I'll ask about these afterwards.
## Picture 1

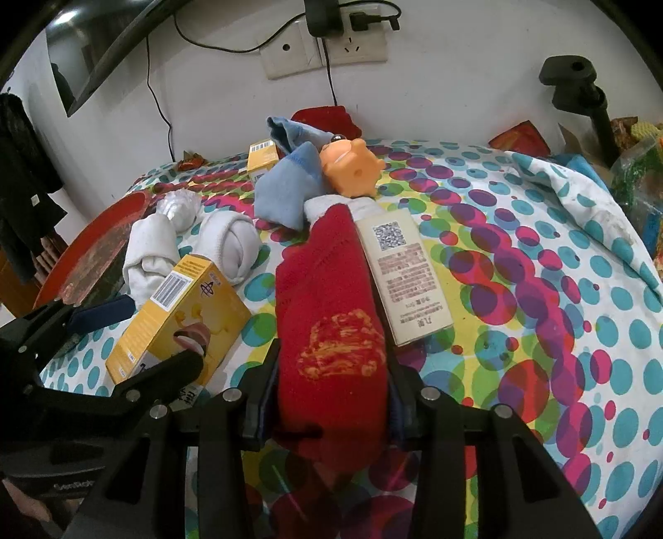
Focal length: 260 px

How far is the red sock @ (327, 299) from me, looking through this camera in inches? 3.8 in
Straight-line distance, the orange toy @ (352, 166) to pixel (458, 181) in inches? 4.4 in
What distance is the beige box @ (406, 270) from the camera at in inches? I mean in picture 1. 4.3 in
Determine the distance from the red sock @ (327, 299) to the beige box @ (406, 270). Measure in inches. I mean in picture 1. 1.6 in
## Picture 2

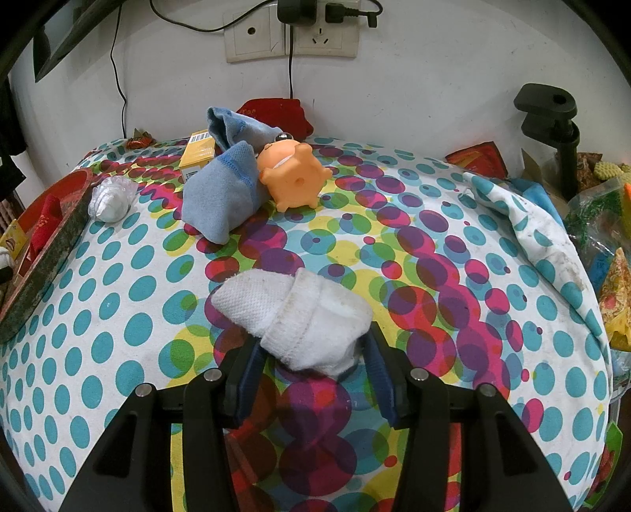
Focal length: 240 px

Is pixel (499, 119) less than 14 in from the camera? yes
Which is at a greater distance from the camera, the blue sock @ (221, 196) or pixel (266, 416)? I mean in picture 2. the blue sock @ (221, 196)
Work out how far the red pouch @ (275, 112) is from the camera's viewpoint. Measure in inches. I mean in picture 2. 9.3 in
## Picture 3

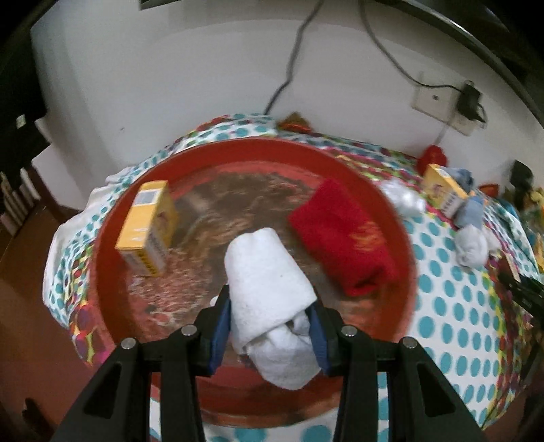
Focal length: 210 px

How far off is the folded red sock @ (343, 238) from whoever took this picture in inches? 6.7 in
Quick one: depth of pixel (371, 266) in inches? 5.9 in
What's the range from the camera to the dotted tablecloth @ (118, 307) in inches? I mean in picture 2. 5.2 in
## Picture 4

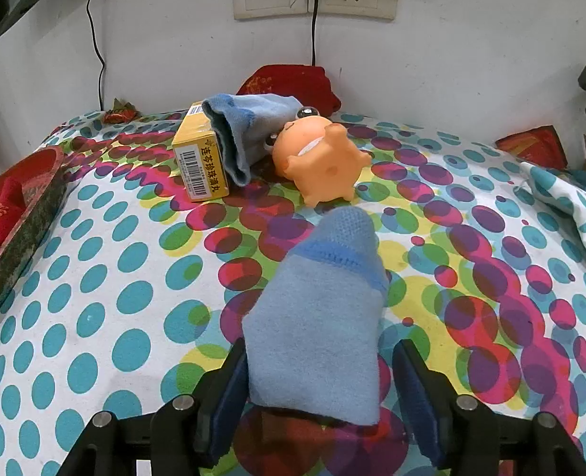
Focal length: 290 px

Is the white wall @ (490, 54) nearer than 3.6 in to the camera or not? no
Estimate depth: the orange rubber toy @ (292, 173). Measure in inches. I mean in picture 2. 6.2 in
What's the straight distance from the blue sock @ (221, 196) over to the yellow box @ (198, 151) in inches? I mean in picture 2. 2.7 in
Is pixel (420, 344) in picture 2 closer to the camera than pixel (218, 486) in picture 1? no
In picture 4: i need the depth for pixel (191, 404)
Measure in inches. 2.8 in
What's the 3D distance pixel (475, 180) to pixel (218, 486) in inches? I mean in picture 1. 11.2 in
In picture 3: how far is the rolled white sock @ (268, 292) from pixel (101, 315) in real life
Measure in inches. 5.5 in
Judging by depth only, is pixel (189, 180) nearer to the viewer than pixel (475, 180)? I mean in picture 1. no
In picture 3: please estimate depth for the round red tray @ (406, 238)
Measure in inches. 7.0 in
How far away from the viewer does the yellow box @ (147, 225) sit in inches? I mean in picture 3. 6.2 in
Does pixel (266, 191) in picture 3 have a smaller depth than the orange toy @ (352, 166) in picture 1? no
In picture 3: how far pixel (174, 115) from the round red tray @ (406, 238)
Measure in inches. 20.9 in
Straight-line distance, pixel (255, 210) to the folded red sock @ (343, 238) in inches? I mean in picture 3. 4.4 in
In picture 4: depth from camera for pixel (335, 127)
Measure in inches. 6.1 in
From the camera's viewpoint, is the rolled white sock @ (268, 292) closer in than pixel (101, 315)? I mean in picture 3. yes
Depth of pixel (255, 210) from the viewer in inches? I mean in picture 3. 9.5 in
